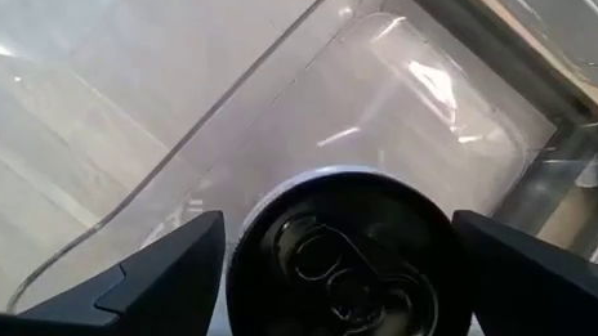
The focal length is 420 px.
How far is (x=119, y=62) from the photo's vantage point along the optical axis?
24.3cm

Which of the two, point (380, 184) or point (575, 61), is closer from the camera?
point (380, 184)

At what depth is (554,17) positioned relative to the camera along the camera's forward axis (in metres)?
0.266

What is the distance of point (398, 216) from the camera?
0.097 m

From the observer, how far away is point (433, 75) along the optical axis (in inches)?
10.45

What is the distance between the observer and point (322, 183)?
3.86 inches

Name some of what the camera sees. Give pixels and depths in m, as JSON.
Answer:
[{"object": "can", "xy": [337, 285], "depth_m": 0.093}]

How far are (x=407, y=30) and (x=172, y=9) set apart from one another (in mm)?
147

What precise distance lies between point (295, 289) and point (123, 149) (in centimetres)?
18.5

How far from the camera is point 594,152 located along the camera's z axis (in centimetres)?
25.7

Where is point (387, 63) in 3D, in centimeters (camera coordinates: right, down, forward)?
(5.6, -6.6, 26.2)

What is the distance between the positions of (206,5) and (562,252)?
0.759 feet

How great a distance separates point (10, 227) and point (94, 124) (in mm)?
74

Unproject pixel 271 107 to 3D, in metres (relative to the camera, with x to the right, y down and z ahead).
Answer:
(-0.017, -0.037, 0.254)

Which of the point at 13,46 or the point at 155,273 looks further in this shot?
the point at 13,46

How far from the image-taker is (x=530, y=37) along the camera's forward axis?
0.846 ft

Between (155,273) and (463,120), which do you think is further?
(463,120)

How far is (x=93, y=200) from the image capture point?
24.2 cm
